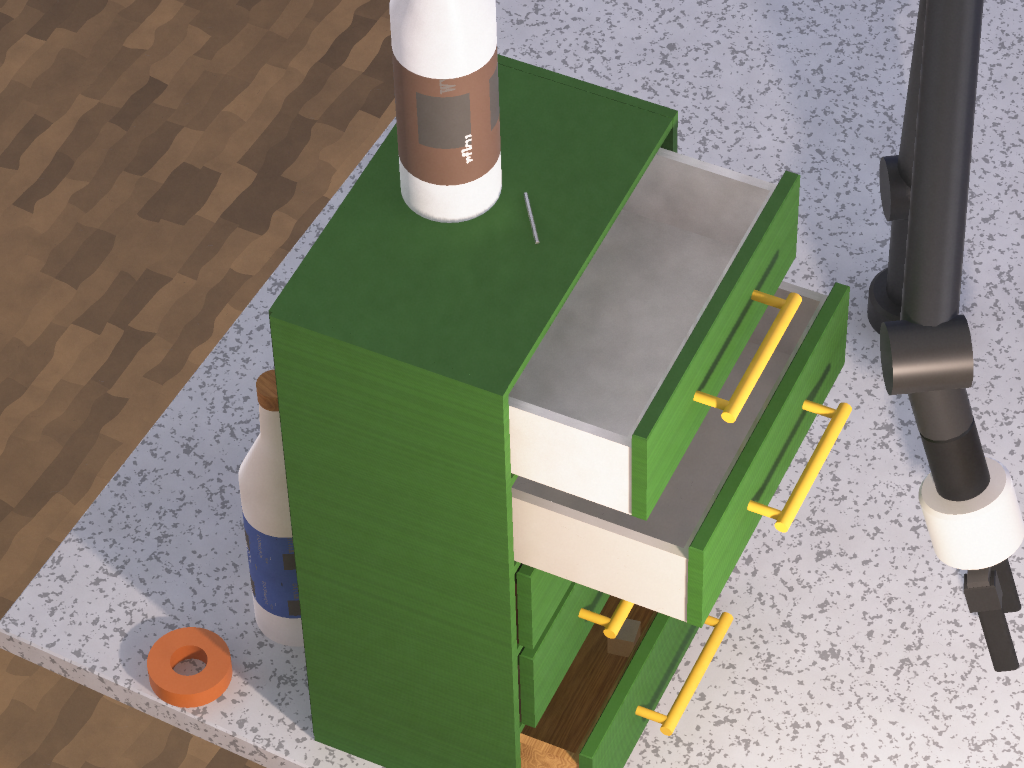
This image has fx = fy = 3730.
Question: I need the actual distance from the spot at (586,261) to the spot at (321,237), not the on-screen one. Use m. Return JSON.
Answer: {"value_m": 0.20}

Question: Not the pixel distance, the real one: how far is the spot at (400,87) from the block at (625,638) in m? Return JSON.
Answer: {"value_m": 0.65}

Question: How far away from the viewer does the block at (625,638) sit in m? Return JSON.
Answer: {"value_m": 3.14}

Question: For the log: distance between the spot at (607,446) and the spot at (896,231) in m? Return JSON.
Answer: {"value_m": 0.72}

